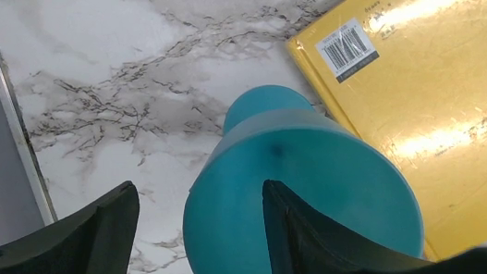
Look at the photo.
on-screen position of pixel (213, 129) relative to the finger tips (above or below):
above
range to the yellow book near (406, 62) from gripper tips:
7.4 in
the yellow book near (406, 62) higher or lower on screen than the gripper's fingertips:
higher
